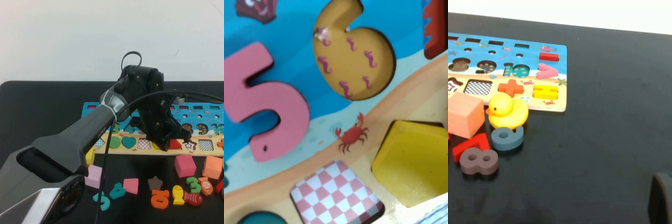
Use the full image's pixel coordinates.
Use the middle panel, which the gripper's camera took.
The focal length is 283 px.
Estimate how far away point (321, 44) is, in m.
0.109
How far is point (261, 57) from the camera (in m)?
0.095
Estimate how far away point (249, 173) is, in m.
0.108
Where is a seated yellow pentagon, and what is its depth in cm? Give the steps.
Pixel: (416, 161)
Opposite edges: (413, 121), (413, 206)
Apparent span = 206 − 121 = 85 px
True span ≈ 3.5 cm
Distance from the camera = focal length × true span ÷ apparent span = 283 × 3.5 ÷ 85 = 11.7 cm
